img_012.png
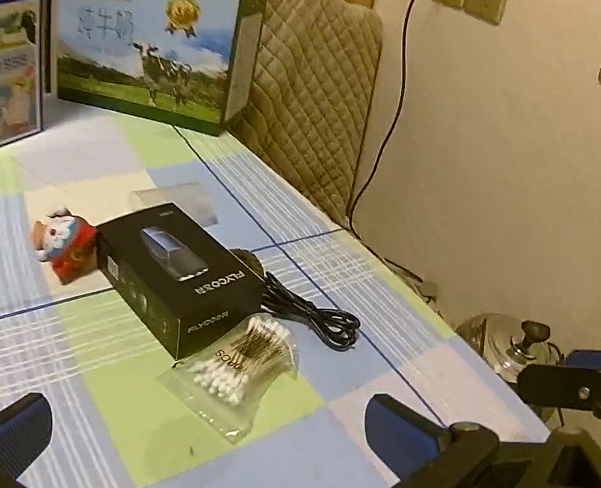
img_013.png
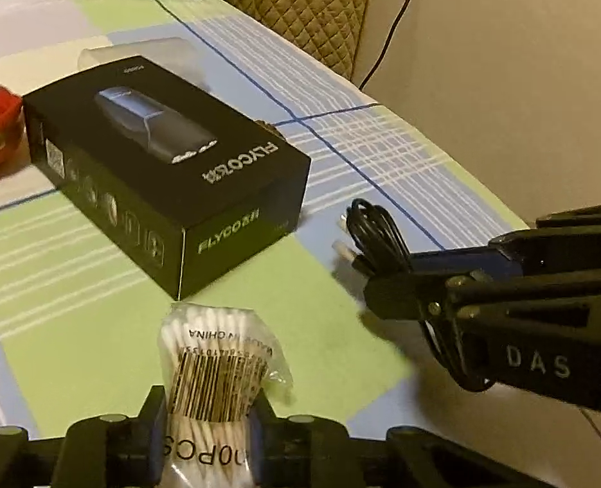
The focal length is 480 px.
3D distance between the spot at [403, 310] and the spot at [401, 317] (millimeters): 5
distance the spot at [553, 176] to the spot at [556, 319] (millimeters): 744
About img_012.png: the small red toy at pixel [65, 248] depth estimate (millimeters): 352
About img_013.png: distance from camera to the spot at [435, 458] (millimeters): 84
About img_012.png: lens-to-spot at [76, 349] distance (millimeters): 318
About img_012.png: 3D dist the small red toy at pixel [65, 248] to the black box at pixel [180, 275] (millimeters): 102
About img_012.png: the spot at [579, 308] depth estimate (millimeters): 784
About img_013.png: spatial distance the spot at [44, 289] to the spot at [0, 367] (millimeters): 41
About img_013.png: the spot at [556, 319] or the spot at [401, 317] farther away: spot at [401, 317]
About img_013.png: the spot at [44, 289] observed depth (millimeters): 183
